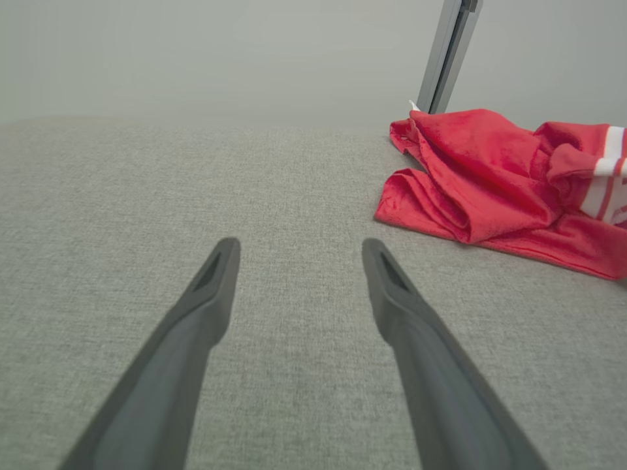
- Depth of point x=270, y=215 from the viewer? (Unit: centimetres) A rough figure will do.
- About 22 centimetres
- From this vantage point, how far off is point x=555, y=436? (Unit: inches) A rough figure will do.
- About 5 inches
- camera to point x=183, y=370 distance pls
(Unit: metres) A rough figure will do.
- About 0.07 metres
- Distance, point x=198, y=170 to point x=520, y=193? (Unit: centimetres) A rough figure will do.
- About 25 centimetres
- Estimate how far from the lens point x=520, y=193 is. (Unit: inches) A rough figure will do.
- About 9 inches
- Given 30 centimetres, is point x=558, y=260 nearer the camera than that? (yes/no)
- Yes
